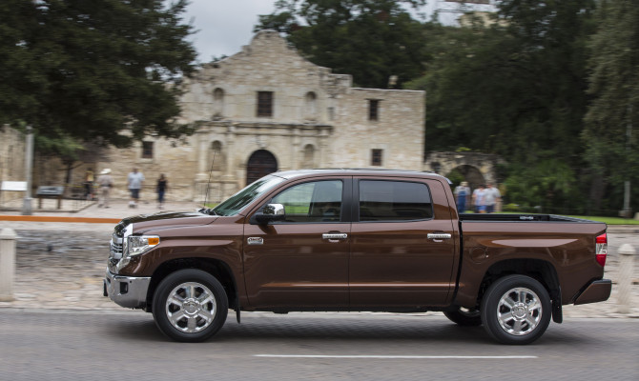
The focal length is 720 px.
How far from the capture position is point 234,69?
4422 cm

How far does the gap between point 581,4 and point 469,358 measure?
38793mm

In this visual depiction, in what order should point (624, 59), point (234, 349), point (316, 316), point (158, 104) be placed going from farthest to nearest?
point (624, 59) > point (158, 104) > point (316, 316) > point (234, 349)

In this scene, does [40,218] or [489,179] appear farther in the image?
[489,179]

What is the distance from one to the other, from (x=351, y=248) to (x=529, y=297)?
2168mm

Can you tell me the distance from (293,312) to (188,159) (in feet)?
115

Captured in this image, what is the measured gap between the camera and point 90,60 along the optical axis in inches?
607

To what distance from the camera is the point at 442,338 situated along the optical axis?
8.59m

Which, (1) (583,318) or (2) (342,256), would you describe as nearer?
(2) (342,256)

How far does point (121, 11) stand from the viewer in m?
15.6

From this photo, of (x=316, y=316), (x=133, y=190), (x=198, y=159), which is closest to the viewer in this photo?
(x=316, y=316)

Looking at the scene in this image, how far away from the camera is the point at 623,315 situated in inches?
423

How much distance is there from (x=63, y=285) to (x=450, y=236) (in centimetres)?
668

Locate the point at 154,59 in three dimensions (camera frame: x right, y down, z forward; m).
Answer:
(-3.84, -3.05, 16.64)

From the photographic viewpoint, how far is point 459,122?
45.4m

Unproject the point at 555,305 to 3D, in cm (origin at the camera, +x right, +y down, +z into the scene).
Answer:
(273, 133, 829)

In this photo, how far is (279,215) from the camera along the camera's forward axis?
7605mm

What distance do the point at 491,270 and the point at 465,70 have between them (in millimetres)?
36382

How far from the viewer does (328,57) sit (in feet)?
182

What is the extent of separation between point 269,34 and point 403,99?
943cm

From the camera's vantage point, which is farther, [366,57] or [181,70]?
[366,57]

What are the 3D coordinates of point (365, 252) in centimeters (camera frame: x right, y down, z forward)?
(50, 68, 774)

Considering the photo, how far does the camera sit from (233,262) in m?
7.56
